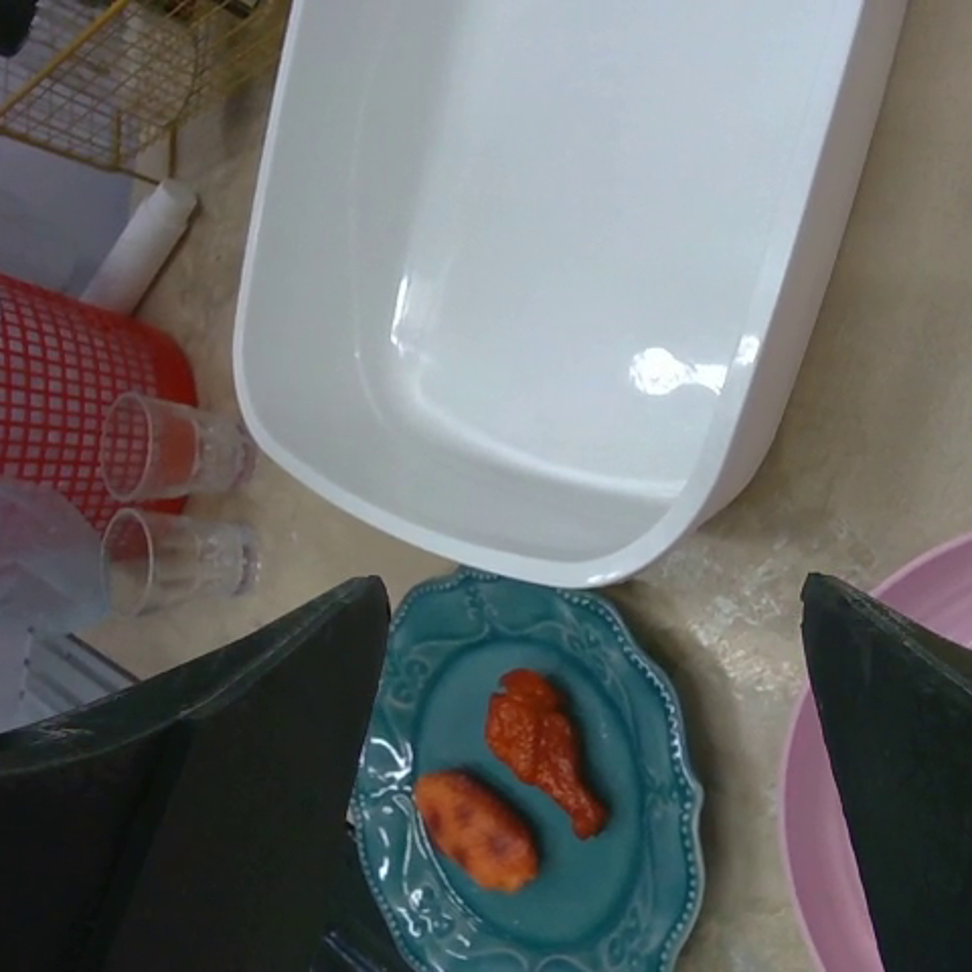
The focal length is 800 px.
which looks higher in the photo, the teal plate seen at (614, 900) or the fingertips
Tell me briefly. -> The fingertips are higher in the photo.
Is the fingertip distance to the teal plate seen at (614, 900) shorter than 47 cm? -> yes
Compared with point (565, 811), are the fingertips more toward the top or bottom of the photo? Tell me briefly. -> The fingertips are nearer the top of the photo than point (565, 811).
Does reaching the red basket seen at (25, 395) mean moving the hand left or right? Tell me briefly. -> That's left.
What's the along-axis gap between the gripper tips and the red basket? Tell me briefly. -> Around 25.0 cm forward.
